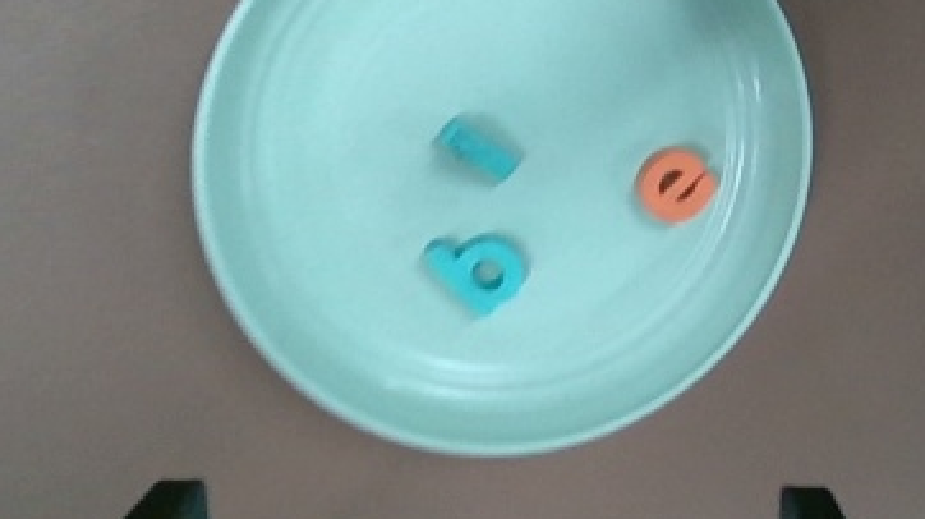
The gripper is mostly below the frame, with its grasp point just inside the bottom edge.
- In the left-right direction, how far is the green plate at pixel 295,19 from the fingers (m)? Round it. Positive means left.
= 0.07
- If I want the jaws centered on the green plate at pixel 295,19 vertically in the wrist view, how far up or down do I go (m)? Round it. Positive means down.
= -0.08
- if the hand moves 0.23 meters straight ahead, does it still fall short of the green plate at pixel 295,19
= No
